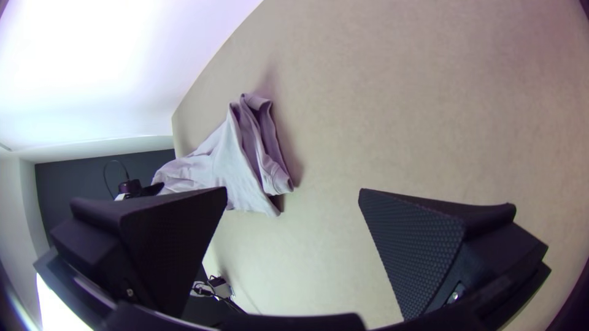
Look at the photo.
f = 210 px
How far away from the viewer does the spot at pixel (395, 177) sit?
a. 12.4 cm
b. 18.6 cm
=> b
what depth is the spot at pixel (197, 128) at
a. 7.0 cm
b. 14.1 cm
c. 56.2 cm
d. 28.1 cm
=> c
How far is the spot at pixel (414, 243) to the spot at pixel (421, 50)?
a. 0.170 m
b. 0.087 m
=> a
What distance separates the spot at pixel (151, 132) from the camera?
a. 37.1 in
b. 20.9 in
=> a
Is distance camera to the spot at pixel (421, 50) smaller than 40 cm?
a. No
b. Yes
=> b
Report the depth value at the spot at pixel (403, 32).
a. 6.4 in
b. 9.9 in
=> a
